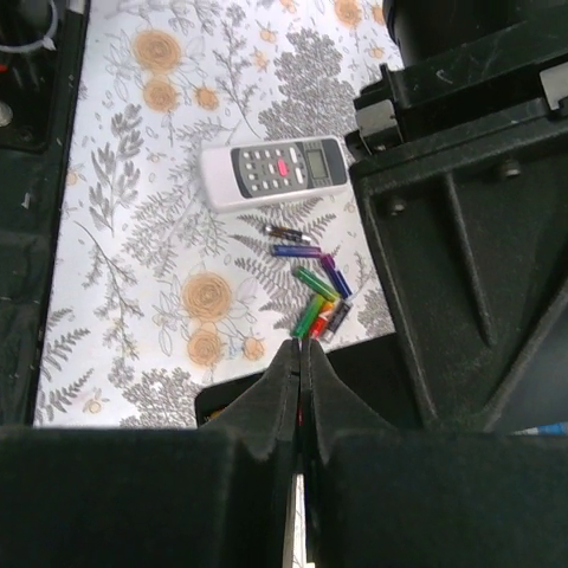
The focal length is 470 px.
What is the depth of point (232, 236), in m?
0.39
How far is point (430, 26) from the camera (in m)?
0.13
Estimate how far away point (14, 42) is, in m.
0.34
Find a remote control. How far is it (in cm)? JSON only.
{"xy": [285, 170], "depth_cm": 40.0}
